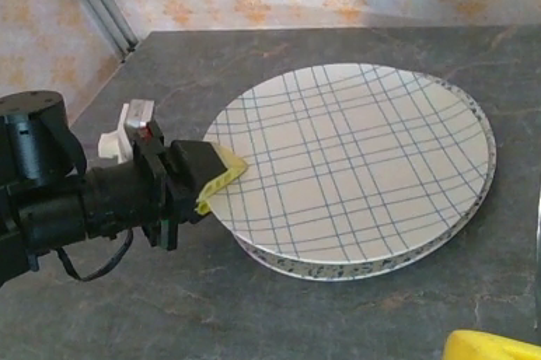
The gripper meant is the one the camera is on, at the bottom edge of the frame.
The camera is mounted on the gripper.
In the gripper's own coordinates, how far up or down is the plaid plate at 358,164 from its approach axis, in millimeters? Down: 162 millimeters
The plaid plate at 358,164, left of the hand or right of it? Right
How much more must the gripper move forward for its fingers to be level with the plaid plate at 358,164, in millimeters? Roughly 387 millimeters
